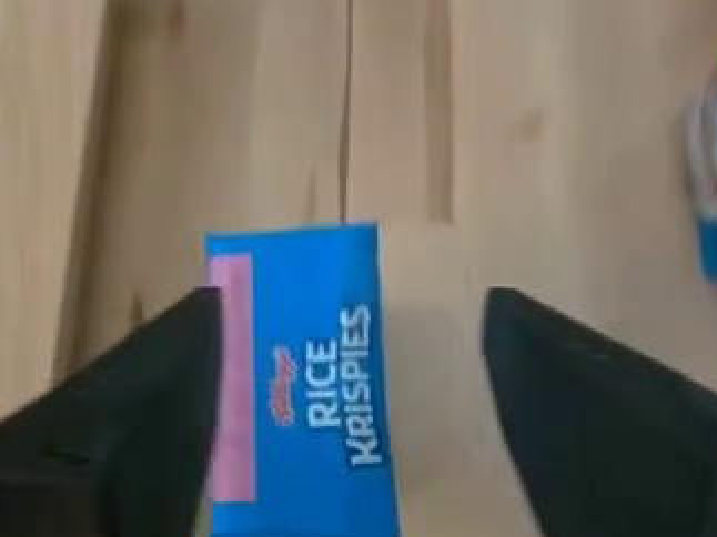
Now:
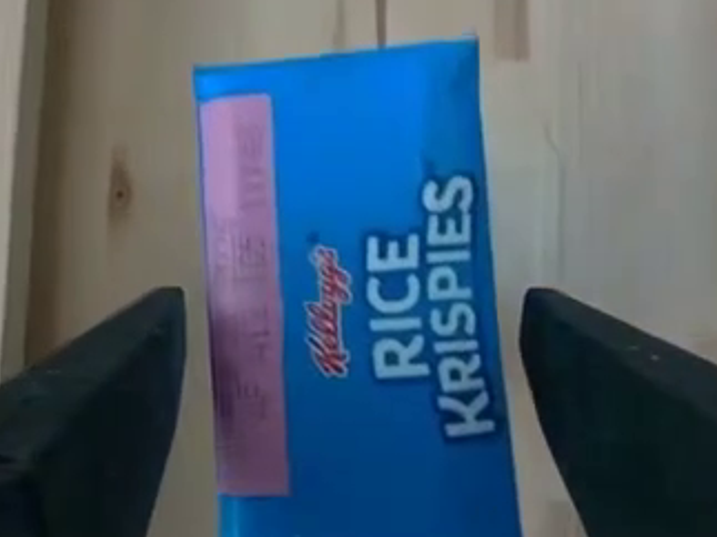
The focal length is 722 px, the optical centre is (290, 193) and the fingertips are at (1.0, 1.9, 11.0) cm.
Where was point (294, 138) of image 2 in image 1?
[266, 281]
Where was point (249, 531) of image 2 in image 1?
[229, 524]
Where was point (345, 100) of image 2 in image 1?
[296, 260]
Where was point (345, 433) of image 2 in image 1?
[289, 461]
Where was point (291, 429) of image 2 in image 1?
[257, 458]
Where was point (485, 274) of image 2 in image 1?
[378, 365]
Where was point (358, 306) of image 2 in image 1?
[299, 382]
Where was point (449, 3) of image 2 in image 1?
[395, 180]
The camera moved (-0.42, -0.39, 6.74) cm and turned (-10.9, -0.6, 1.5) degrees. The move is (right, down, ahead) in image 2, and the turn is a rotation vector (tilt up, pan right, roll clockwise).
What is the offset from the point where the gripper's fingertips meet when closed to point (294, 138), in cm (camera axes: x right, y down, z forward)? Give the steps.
Match in image 1: (266, 281)
Lens distortion: small, but the parallax is too slight for a reliable depth
Depth by eye ≈ 9.9 cm
Right of the camera = (x − centre x) × depth / focal length = (294 − 290) × 9.9 / 722 = 0.1 cm
Down from the camera = (y − centre y) × depth / focal length = (138 − 193) × 9.9 / 722 = -0.8 cm
Offset = (right, down, depth) − fingertips = (0.1, -0.8, 9.9) − (1.0, 1.9, 11.0) = (-0.9, -2.7, -1.1) cm
Between the fingers? no
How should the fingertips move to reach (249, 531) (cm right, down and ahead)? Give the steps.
Match in image 1: (229, 524)
Lens distortion: small
With the camera's turn undone = (229, 524) rotated by (10.9, 0.6, -1.5) degrees = (247, 370)
Parallax in y = 370 − 531 = -161 px
Pixels from centre = 370 − 193 = 177 px
Depth = (focal length × move down − pixels from centre × move ahead) / parallax = (722 × (-0.39) − 177 × 6.74) / (-161) = (-281.58 − 1192.98) / (-161) = -1474.56 / (-161) = 9.2 cm
Right of the camera = (x − centre x) × depth / focal length = (249 − 290) × 9.2 / 722 = -0.5 cm
Down from the camera = (y − centre y) × depth / focal length = (531 − 193) × 9.2 / 722 = 4.3 cm
Offset = (right, down, depth) − fingertips = (-0.5, 4.3, 9.2) − (1.0, 1.9, 11.0) = (-1.5, 2.4, -1.8) cm
Between the fingers? maybe
